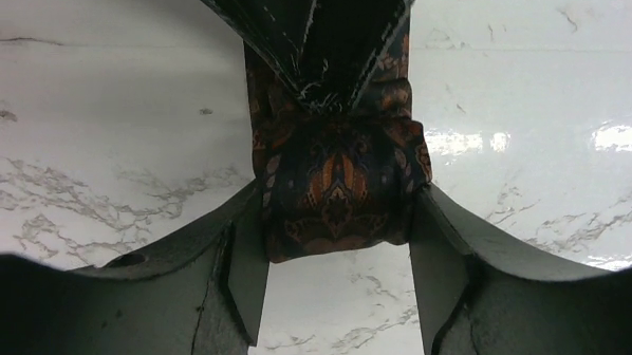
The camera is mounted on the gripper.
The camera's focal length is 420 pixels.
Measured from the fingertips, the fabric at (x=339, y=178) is 22 millimeters away.
